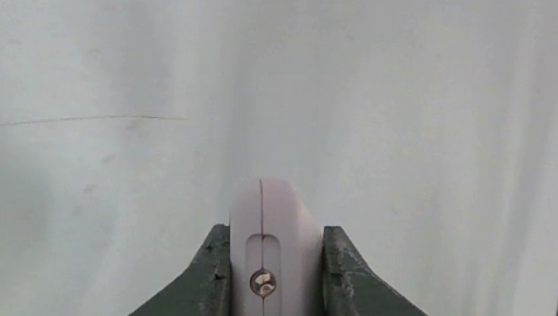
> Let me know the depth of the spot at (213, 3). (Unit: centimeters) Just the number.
28.1
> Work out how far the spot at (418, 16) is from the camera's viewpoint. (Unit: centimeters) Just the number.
41.4
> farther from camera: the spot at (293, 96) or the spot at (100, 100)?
spot at (293, 96)
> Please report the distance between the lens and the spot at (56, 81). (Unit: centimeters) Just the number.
23.0
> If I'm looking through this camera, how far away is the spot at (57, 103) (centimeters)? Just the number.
23.2
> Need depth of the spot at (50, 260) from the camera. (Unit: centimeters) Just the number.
24.1
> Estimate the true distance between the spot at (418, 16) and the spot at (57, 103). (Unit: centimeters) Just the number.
27.9
